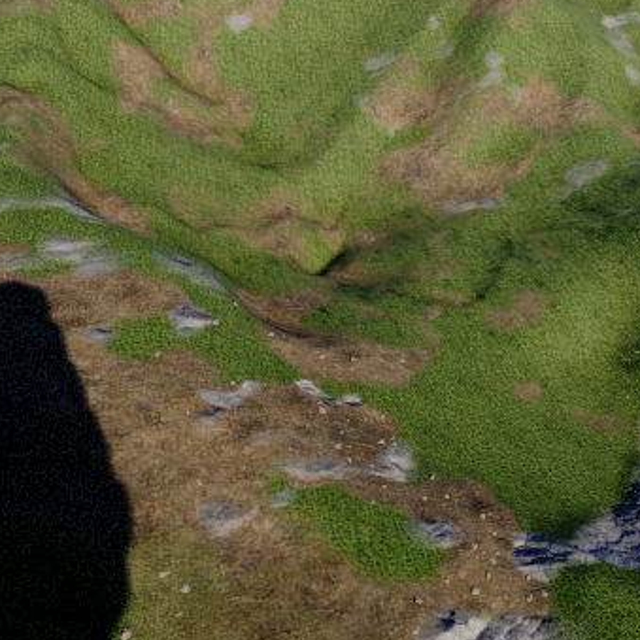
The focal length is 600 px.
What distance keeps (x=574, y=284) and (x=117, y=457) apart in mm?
27450

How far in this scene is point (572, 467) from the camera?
2583 cm

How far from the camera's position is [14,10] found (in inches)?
1716

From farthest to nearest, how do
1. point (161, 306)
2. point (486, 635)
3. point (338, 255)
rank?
point (338, 255) → point (161, 306) → point (486, 635)

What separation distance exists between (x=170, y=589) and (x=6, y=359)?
10.9 m

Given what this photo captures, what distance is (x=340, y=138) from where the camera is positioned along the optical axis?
154 ft

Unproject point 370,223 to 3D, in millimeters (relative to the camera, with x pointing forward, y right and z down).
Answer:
(43729, 3850, -6659)

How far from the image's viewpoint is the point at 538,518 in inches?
871

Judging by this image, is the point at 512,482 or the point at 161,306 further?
the point at 161,306

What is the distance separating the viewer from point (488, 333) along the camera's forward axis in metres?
32.9

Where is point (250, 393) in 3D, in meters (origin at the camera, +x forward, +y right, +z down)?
(23.65, -2.58, 2.94)

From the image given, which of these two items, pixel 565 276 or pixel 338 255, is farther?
pixel 338 255

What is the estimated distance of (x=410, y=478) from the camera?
22268 mm

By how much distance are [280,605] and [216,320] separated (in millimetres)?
13238

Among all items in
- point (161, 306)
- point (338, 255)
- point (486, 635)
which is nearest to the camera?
point (486, 635)

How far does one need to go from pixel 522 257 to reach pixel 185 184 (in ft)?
72.1

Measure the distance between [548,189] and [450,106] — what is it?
34.6 feet

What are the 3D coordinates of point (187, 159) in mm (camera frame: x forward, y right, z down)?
(42571, -8407, -10335)

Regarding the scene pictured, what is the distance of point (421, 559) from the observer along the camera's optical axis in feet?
60.3

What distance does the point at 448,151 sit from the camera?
4616 centimetres

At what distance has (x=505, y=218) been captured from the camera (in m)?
41.9

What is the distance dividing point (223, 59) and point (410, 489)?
40.1 metres

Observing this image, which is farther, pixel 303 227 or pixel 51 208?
pixel 303 227
